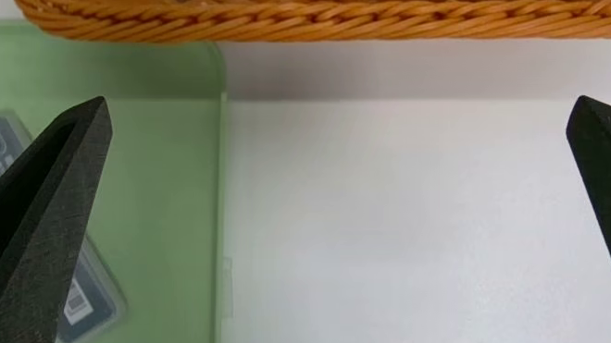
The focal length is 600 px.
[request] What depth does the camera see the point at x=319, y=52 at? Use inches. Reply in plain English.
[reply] The point at x=319, y=52 sits 13.0 inches from the camera.
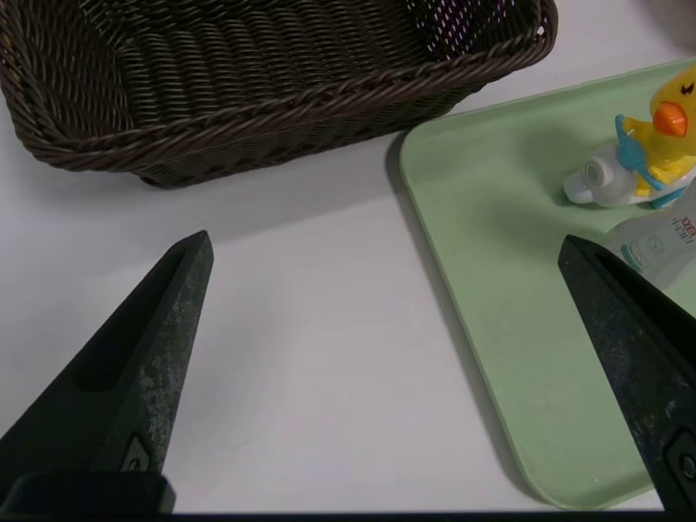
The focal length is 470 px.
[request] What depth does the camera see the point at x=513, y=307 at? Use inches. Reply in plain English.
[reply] The point at x=513, y=307 sits 12.1 inches from the camera.
